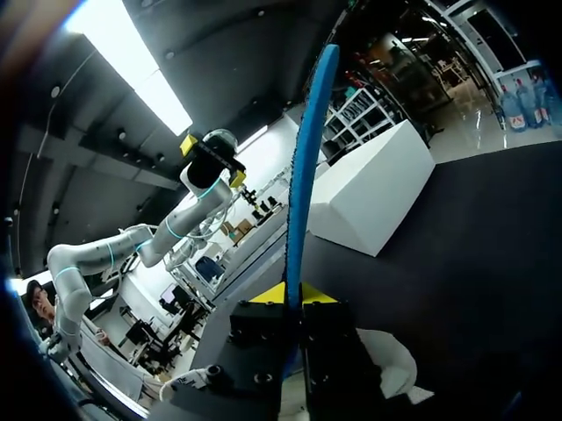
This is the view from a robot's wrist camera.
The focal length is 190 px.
Operator: Checking: how far is the spot at (271, 168) from the spot at (267, 285)? Report lengths in m. Roughly is fine.
Robot: 4.3
Operator: How much distance separates the camera from the spot at (278, 110)? Report lengths in m. Roughly is fine.
Robot: 4.7
Operator: Depth reading at the spot at (154, 138)? Report lengths in m. Roughly is fine.
Robot: 2.5
Operator: the spot at (267, 285) further than 1.3 m from cam
Robot: no
Operator: Guess how far the spot at (190, 288) is from the lens. Report lengths in m. Roughly is fine.
Robot: 1.8
Operator: Could you estimate how far the spot at (243, 157) is from the camera? Report lengths in m. Roughly is fine.
Robot: 4.6
